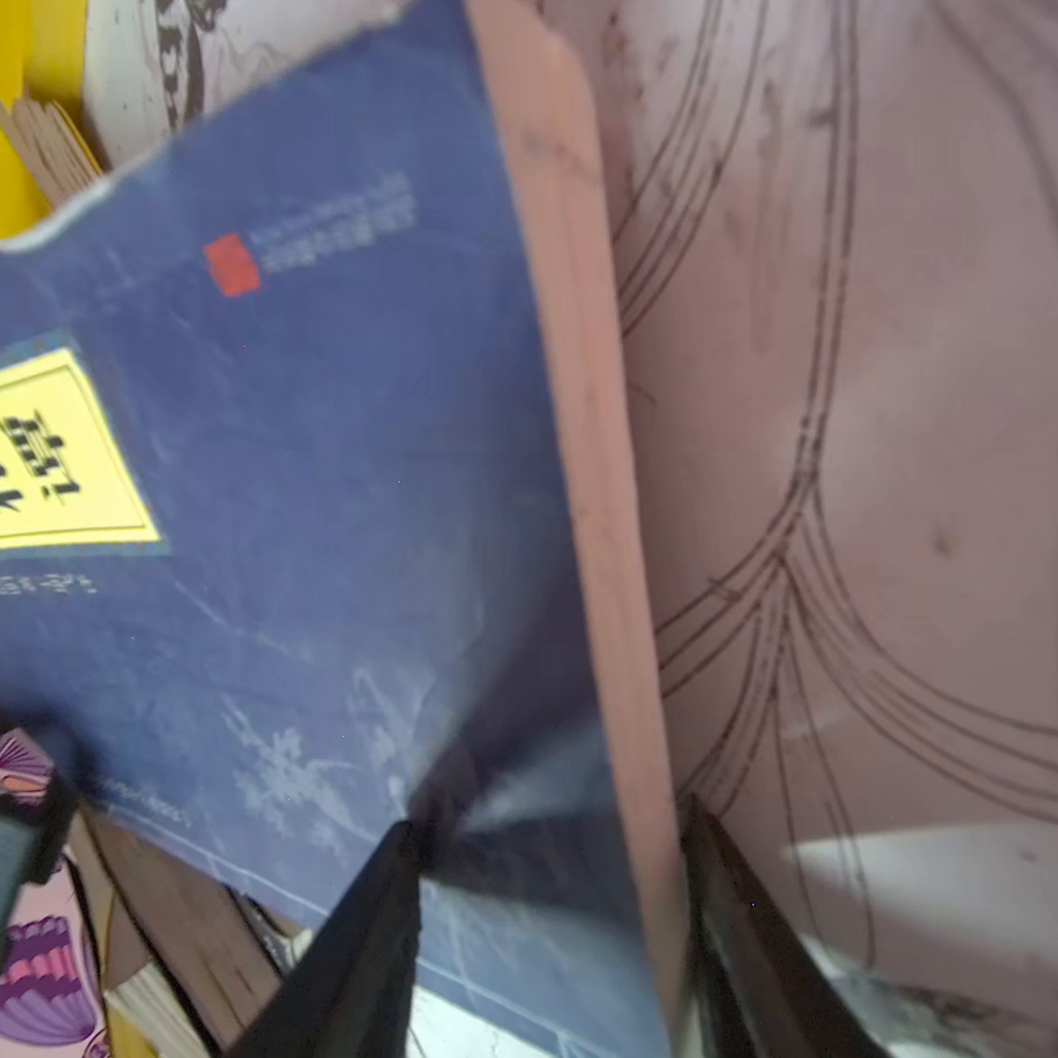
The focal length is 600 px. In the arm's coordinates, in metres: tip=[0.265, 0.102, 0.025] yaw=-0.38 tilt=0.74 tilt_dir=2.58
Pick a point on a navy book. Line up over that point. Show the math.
Navy book: at (223, 457)
Going straight down, the gripper lands at: (544, 856)
Offset right in the image ≈ -0.036 m
Offset up in the image ≈ 0.060 m
Image right, in the arm's axes = (cos(yaw), sin(yaw)) = (cos(-0.38), sin(-0.38)) = (0.929, -0.371)
Image up, in the arm's axes = (-sin(yaw), cos(yaw)) = (0.371, 0.929)
Move = offset right × image right + offset up × image up = -0.036 × (0.929, -0.371) + 0.060 × (0.371, 0.929) = (-0.011, 0.069) m
New position = tip + move = (0.265, 0.102) + (-0.011, 0.069) = (0.254, 0.171) m
Distance to move = √((-0.011)² + 0.069²) = 0.070 m
Lined up already (within 0.02 m)? 0.070 ≥ 0.02, so no
